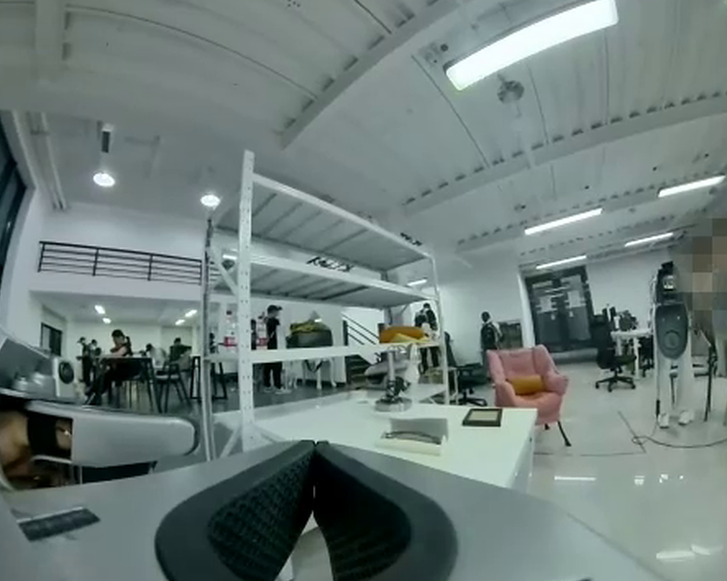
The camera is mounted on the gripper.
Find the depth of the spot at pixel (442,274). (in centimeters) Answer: Somewhere near 579.2 centimeters.
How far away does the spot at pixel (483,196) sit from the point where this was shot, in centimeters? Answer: Depth: 338.4 centimeters.
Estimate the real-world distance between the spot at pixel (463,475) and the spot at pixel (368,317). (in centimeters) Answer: Estimated: 497.7 centimeters.
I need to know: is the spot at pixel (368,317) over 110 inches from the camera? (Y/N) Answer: Y
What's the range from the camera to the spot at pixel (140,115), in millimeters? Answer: Roughly 1310 millimeters from the viewpoint.
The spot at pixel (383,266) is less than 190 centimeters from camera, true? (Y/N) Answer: N
